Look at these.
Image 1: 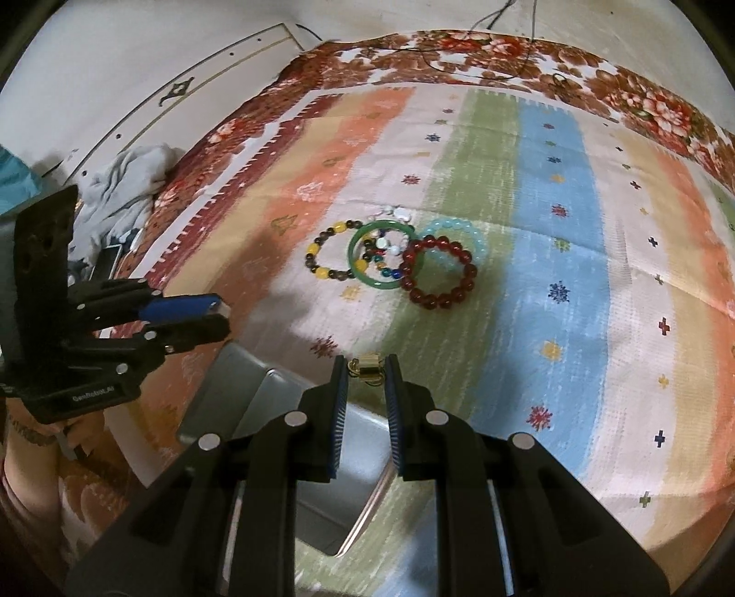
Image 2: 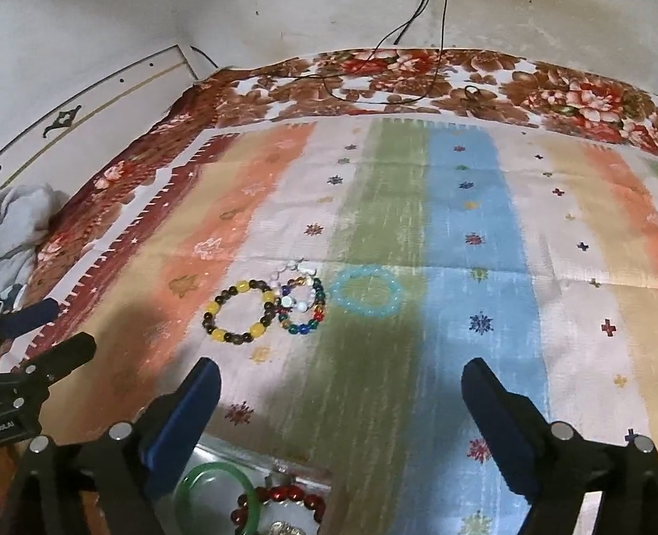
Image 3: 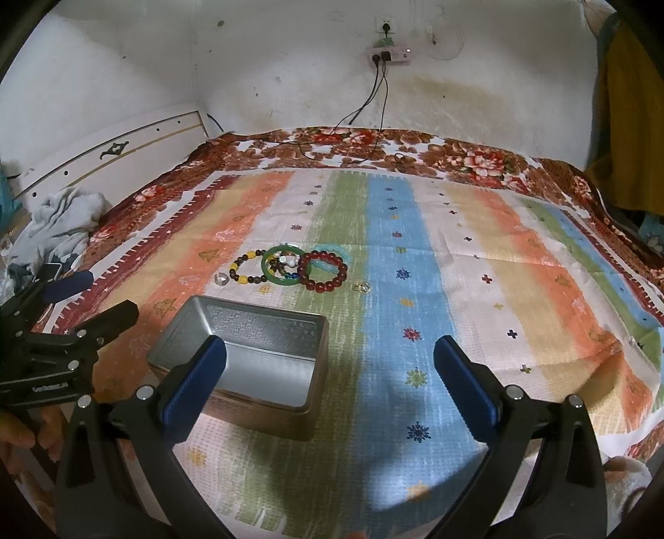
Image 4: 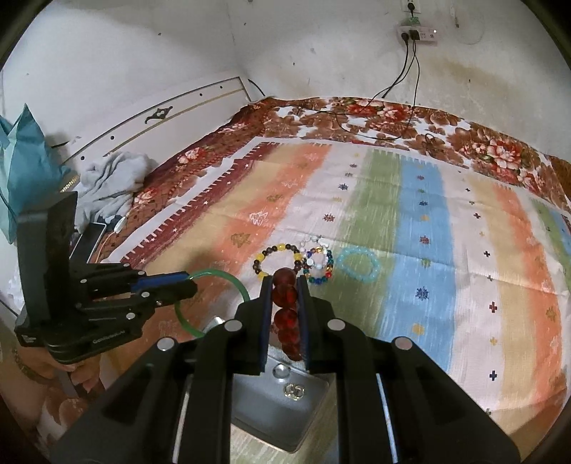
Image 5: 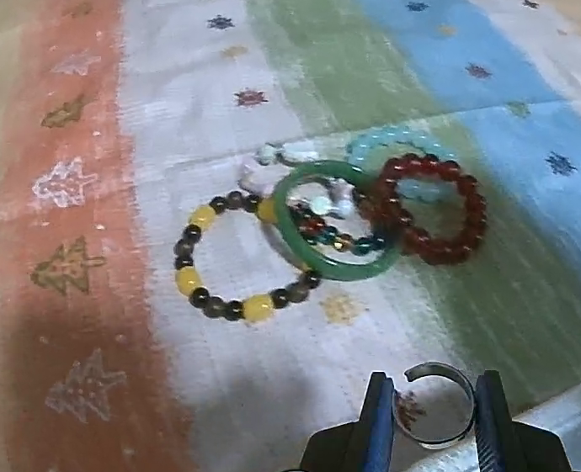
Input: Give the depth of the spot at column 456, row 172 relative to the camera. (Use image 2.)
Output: The camera is 17.8 in from the spot at column 456, row 172.
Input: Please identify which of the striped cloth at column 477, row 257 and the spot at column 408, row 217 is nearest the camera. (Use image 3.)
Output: Should be the striped cloth at column 477, row 257.
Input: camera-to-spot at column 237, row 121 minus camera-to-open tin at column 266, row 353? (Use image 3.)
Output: It's 33.8 in farther away.
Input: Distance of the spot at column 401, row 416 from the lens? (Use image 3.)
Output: Around 7.8 in.
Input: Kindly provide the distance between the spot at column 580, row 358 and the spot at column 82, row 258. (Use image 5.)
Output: Roughly 10.7 in.
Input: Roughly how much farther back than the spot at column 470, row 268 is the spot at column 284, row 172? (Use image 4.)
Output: 11.7 in farther.
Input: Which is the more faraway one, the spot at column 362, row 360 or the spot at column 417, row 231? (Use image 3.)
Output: I think the spot at column 417, row 231.
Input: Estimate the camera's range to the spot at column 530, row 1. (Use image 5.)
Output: Around 19.9 in.
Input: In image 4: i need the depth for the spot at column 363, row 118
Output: I'd say 31.3 in.
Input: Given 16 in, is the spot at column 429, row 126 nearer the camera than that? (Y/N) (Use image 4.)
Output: N
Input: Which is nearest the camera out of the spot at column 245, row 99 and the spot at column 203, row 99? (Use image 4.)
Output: The spot at column 203, row 99, it seems.
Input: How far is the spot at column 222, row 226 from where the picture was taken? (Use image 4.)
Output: Its depth is about 17.3 in.
